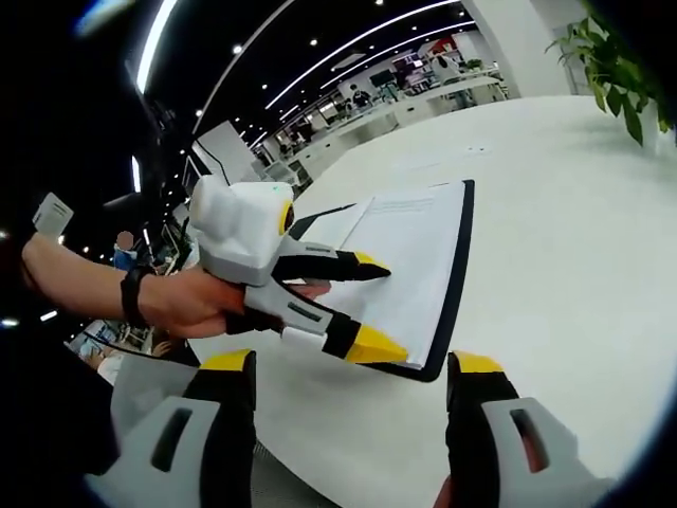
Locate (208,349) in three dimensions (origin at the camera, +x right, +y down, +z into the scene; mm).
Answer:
(-302, 199, 393)

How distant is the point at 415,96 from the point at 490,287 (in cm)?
304.1

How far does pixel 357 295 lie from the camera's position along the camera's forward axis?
26.3cm

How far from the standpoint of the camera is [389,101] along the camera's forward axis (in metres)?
4.630

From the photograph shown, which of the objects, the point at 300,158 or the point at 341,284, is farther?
the point at 300,158

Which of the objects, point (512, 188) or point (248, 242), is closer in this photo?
point (248, 242)

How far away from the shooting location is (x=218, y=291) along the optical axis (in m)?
0.156

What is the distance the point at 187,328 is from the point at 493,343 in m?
0.266

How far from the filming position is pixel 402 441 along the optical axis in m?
0.126

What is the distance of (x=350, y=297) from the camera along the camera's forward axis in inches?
10.47

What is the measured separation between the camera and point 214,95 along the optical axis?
252.3 centimetres

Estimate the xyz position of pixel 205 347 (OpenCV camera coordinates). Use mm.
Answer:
(-322, 202, 408)

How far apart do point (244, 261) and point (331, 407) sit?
156 millimetres

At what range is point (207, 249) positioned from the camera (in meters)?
0.140

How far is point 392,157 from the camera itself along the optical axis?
63.6 cm

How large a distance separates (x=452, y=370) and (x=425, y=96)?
273.3 centimetres

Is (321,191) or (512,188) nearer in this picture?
(512,188)

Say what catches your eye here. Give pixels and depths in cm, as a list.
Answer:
- folder (422, 254): 25.5 cm
